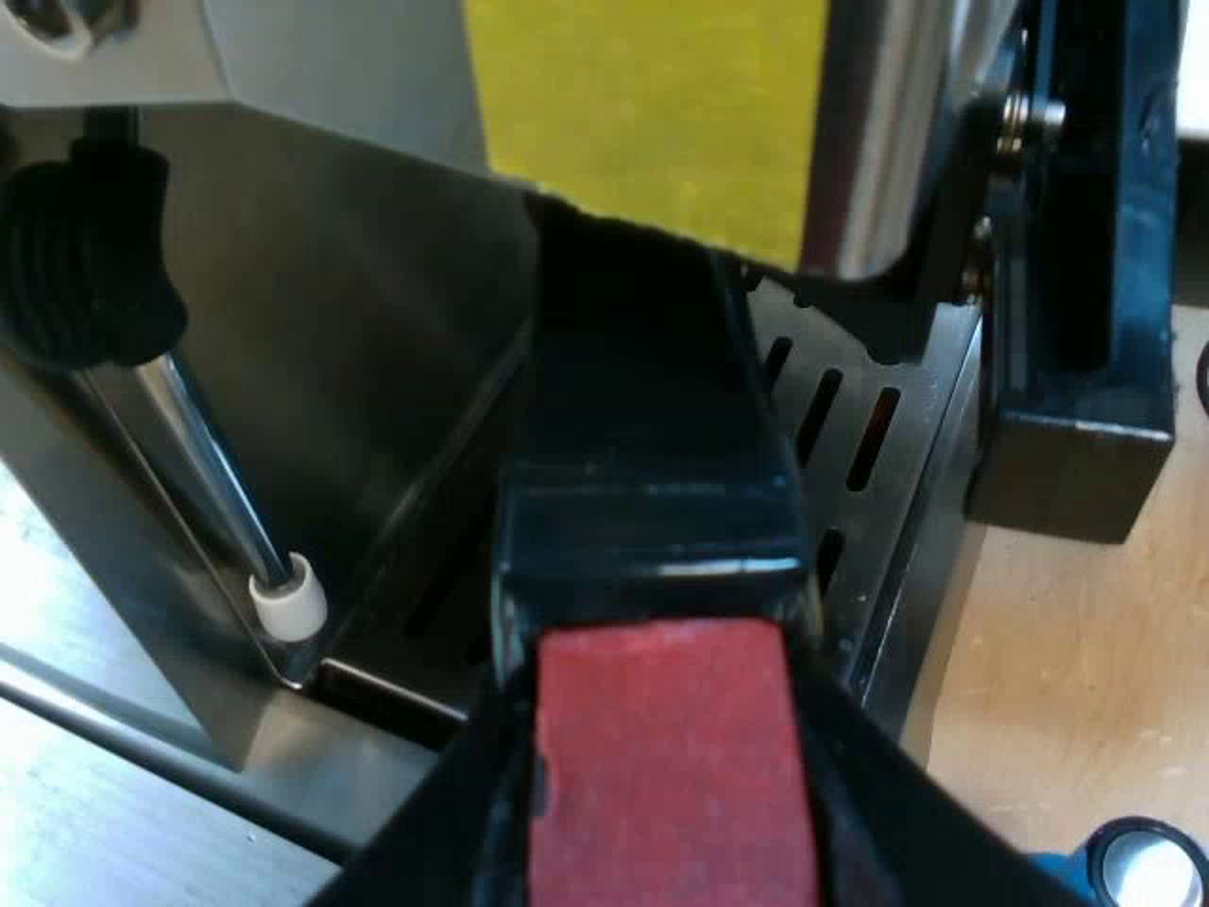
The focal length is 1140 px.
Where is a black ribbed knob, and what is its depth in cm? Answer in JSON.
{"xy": [85, 254], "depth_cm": 14.8}
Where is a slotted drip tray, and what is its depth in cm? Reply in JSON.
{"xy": [849, 427], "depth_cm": 29.3}
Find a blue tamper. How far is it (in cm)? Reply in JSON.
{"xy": [1134, 868], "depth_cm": 21.2}
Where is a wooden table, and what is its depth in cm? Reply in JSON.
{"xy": [1058, 681], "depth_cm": 31.2}
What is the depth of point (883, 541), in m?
0.272
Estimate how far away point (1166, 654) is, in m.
0.317
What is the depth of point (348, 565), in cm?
25.8
